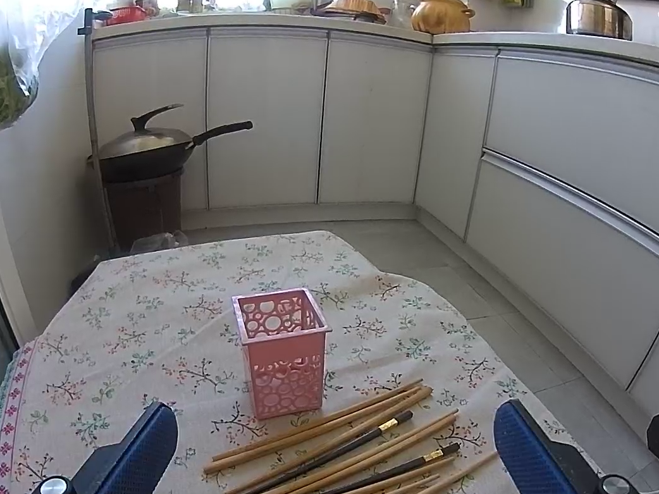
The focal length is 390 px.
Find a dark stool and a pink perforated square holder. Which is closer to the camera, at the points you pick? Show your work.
Dark stool: pixel (147, 213), depth: about 100.1 cm
Pink perforated square holder: pixel (283, 353), depth: about 32.9 cm
Depths: 32.9 < 100.1
Answer: pink perforated square holder
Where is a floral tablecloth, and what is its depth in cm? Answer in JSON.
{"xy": [136, 327], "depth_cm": 46.2}
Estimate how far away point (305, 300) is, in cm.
37.8
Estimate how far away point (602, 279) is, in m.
0.715
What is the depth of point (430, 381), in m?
0.425
